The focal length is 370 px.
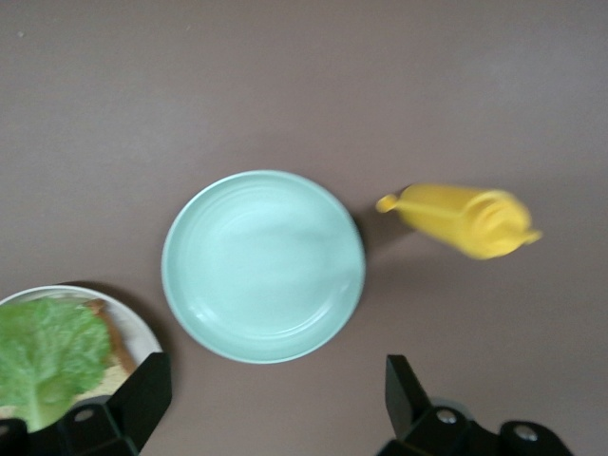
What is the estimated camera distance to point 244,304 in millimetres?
391

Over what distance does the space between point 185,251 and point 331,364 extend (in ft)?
0.672

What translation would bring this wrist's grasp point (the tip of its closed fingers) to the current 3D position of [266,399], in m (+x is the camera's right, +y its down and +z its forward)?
(-0.035, 0.135, 0.255)

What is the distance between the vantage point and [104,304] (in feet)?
1.214

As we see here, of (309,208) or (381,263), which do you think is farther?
(381,263)

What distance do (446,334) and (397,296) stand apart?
0.076m

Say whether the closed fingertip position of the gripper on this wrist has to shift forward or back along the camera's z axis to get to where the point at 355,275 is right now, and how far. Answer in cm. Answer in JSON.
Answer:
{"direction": "forward", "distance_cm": 21.5}

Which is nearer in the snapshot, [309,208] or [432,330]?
[309,208]

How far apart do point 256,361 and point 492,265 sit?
0.280m

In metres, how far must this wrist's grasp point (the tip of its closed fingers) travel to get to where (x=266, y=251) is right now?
0.226

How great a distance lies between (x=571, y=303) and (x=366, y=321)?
0.244 meters

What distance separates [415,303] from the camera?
0.413 metres

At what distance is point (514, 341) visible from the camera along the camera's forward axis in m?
0.429

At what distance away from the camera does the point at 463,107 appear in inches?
14.99

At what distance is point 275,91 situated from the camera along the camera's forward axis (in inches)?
14.42

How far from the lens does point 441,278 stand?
0.410 meters

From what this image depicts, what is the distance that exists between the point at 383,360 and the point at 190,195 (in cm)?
28.2

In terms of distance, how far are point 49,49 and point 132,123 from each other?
3.86 inches

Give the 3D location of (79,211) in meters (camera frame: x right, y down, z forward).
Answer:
(-0.231, -0.018, 0.371)

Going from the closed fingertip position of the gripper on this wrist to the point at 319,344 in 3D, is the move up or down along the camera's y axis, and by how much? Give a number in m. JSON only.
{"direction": "down", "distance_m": 0.060}

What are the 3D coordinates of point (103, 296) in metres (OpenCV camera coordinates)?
(-0.199, 0.066, 0.358)

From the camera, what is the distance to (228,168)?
0.375m

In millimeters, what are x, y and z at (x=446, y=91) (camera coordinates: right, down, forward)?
(144, -142, 377)

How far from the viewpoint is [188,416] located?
1.362 feet
